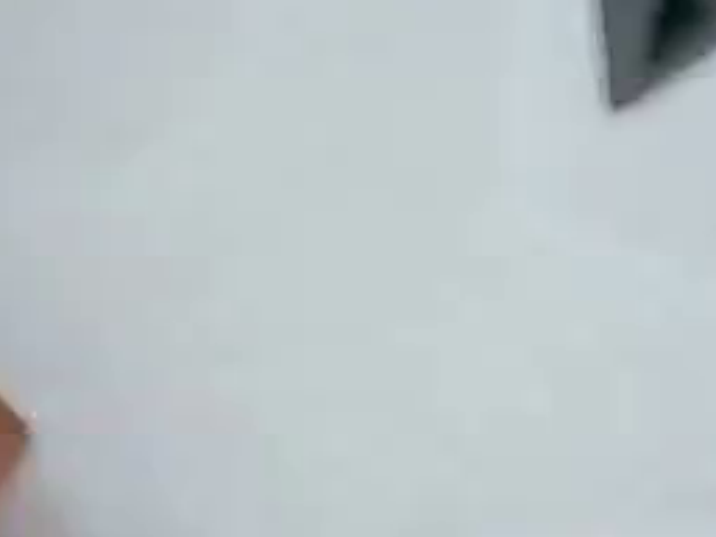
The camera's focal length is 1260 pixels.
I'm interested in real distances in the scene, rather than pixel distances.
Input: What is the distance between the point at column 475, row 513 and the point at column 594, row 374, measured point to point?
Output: approximately 2.9 centimetres
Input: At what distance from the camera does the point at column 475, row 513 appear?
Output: approximately 20.3 centimetres
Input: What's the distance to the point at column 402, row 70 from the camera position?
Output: approximately 17.8 centimetres
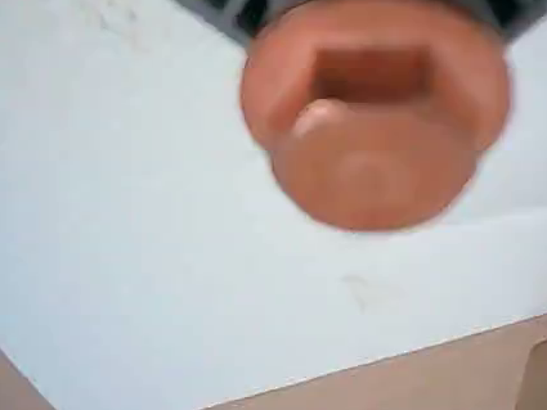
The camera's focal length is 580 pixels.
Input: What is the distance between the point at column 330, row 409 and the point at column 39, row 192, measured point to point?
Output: approximately 16.9 centimetres
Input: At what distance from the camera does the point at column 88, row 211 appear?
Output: approximately 26.8 centimetres
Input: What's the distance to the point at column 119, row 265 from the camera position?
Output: approximately 27.2 centimetres
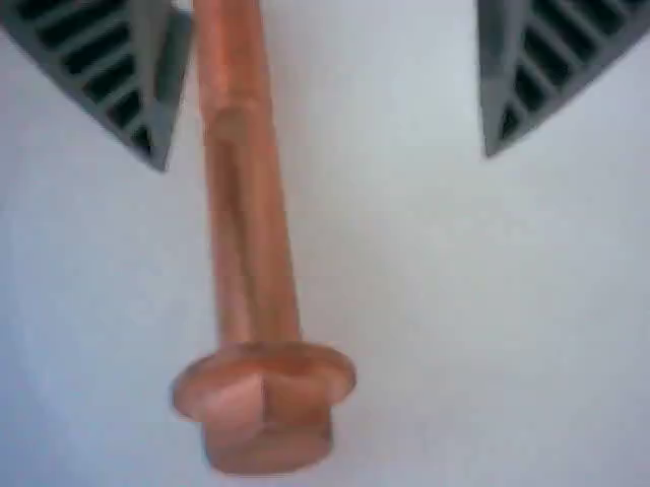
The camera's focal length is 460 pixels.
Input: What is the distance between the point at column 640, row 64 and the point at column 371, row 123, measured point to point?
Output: approximately 7.5 centimetres
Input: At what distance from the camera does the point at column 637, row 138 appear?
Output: approximately 13.5 centimetres
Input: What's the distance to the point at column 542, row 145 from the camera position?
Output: approximately 13.7 centimetres
